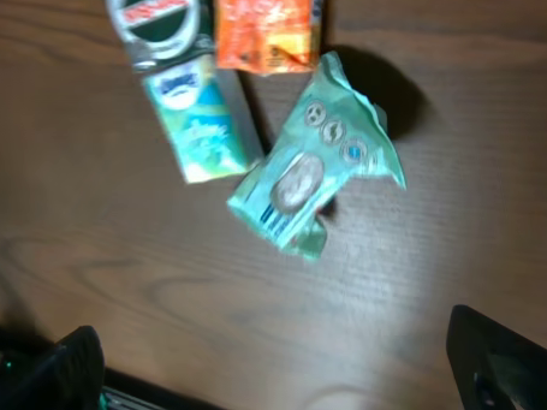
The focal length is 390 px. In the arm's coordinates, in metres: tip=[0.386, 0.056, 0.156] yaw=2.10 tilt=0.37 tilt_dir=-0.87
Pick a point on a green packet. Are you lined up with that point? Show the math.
Green packet: at (333, 147)
Spot straight below the gripper: (354, 162)
Offset right in the image ≈ -0.012 m
Offset up in the image ≈ 0.005 m
Image right, in the arm's axes = (cos(yaw), sin(yaw)) = (cos(2.10), sin(2.10)) = (-0.505, 0.863)
Image up, in the arm's axes = (-sin(yaw), cos(yaw)) = (-0.863, -0.505)
Move = offset right × image right + offset up × image up = -0.012 × (-0.505, 0.863) + 0.005 × (-0.863, -0.505) = (0.002, -0.013) m
Goal = tip + move = (0.386, 0.056) + (0.002, -0.013) = (0.388, 0.043) m
Distance to move = √(0.002² + (-0.013)²) = 0.013 m
Lined up (within 0.02 m)? 0.013 < 0.02, so yes
